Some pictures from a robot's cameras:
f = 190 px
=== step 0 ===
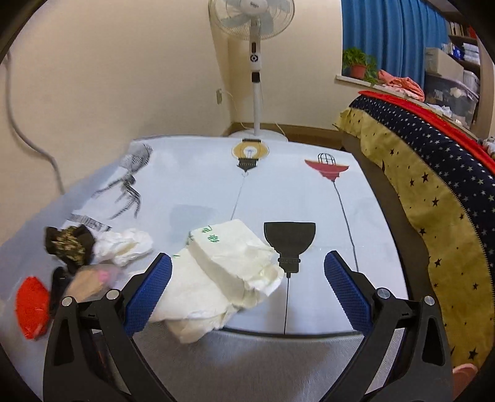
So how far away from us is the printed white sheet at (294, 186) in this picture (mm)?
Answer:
255
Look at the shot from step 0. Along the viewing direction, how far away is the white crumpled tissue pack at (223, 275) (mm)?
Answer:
147
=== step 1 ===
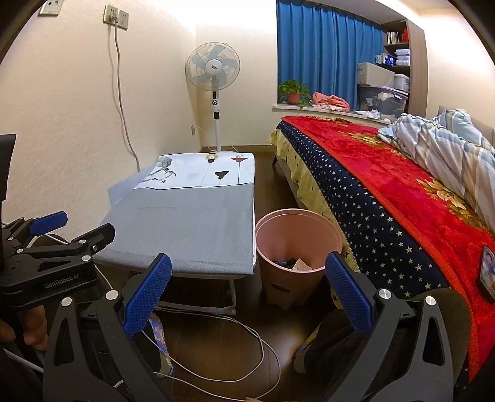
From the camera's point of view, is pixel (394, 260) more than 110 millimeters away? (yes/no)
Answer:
Yes
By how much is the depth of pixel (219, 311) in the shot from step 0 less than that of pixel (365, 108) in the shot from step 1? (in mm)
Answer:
1898
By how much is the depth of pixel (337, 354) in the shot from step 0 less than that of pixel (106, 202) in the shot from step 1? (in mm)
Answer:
403
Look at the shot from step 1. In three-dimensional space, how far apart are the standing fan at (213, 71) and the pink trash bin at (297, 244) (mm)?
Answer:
1370
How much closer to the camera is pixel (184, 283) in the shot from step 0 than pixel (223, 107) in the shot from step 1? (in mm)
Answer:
1528
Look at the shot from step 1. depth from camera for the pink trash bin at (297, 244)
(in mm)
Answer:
647
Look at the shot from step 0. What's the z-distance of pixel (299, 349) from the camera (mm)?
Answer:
106
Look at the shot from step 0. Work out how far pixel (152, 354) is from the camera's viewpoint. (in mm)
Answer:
100
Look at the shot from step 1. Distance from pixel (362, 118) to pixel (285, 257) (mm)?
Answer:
1958
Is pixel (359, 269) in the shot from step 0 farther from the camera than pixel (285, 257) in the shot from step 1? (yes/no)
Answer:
No
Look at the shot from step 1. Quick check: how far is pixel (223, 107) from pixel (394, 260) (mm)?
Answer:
1833
